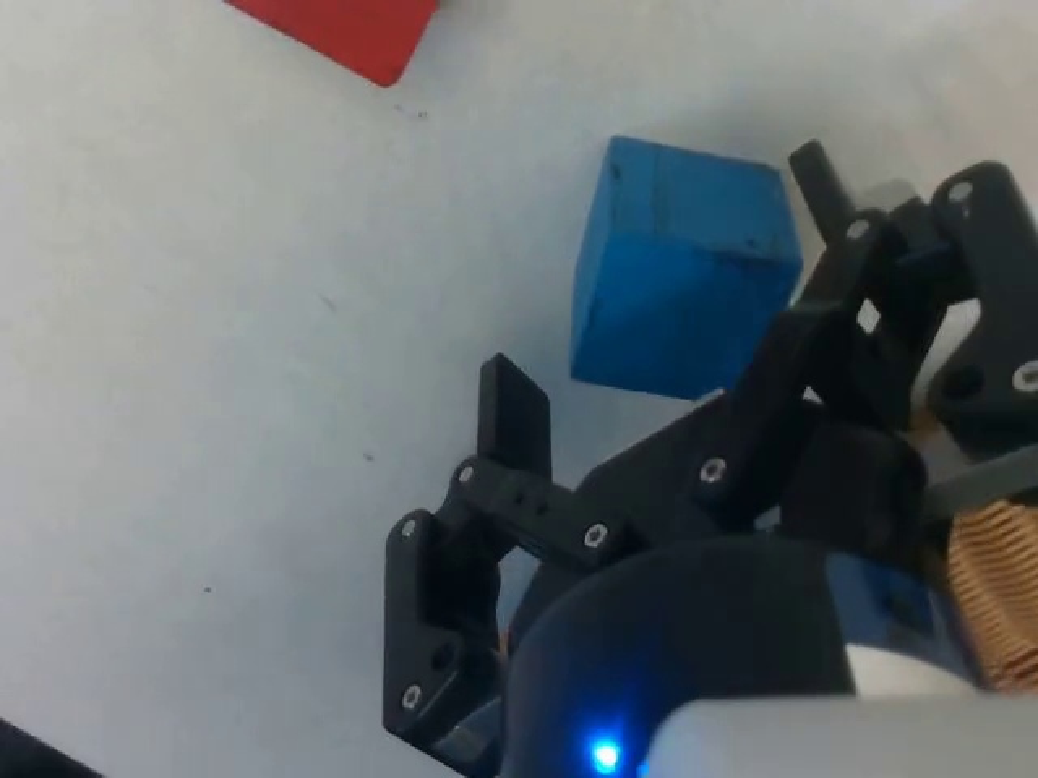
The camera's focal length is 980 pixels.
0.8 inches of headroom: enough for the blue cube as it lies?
No

